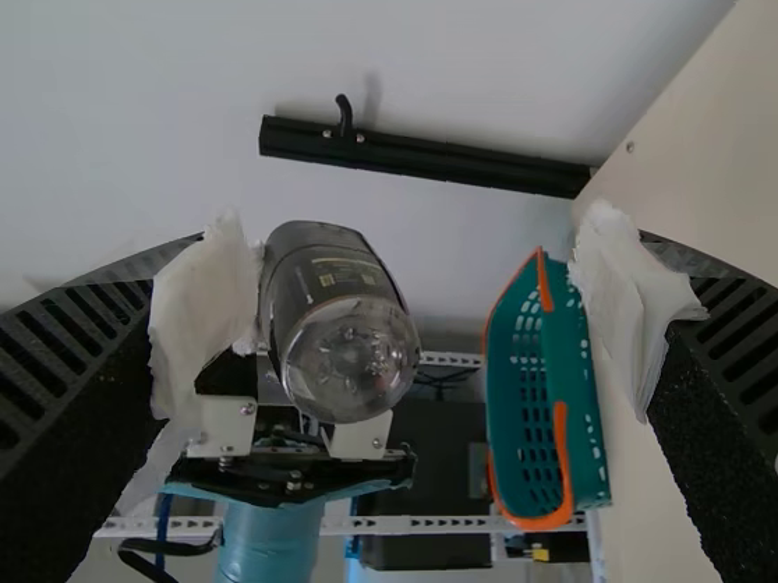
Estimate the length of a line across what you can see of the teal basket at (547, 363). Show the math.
Real size ≈ 38.5 cm
Opposite edges: (525, 264), (554, 526)
Size in the image = √((554 - 525)² + (526 - 264)²) = 264 px
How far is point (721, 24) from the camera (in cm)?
54.3
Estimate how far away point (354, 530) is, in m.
1.147
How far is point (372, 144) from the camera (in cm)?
73.9
